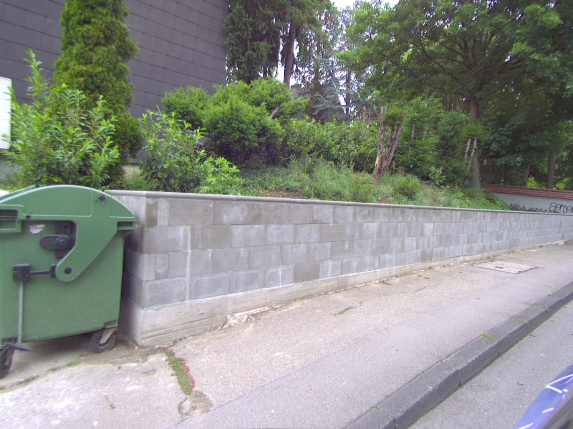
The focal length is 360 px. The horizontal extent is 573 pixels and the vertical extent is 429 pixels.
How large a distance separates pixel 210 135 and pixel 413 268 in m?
4.61

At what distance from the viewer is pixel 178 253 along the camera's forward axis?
3.48 metres

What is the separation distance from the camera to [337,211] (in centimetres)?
515

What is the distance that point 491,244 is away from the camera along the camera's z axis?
9.51m

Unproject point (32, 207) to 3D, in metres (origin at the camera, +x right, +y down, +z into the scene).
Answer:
(-1.91, -0.05, 2.59)

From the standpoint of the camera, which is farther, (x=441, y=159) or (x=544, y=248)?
(x=441, y=159)

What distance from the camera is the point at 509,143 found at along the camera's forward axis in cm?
1705

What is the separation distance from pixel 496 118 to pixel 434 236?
1321 centimetres

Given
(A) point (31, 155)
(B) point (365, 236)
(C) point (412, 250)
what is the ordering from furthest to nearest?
(C) point (412, 250) > (B) point (365, 236) > (A) point (31, 155)

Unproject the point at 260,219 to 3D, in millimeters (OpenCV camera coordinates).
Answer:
(-310, 53, 4182)

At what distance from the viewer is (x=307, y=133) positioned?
9707mm

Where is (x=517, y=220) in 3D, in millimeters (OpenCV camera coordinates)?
(6895, 181, 10918)

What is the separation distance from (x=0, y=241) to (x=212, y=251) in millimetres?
1796

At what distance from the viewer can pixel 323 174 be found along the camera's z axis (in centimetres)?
855

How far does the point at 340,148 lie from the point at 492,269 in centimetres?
528

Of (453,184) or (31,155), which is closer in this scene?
(31,155)

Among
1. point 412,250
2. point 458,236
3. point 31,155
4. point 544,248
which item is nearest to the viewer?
point 31,155

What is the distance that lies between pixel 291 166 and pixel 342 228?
12.1 ft

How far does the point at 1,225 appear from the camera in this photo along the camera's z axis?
8.40 feet

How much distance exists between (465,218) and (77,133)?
775cm

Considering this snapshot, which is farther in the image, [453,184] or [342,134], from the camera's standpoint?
[453,184]

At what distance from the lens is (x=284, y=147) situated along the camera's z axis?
8979 mm

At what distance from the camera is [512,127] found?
55.1ft
